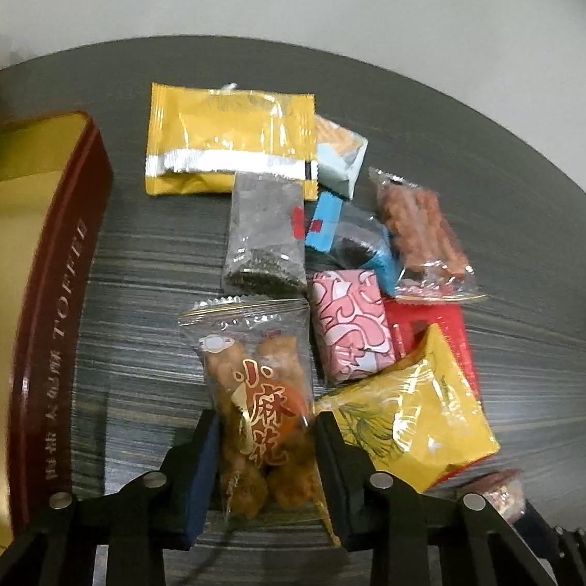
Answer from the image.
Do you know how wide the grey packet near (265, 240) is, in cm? That'd be about 3.4 centimetres.
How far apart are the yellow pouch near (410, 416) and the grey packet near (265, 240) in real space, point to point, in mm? Approximately 99 millimetres.
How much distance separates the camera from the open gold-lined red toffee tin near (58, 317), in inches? Somewhere near 4.6 inches.
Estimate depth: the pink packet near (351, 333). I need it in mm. The depth is 132 millimetres.
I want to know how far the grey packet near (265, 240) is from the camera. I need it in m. 0.135 metres from the camera.
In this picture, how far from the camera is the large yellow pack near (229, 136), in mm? Somewhere near 151 millimetres.
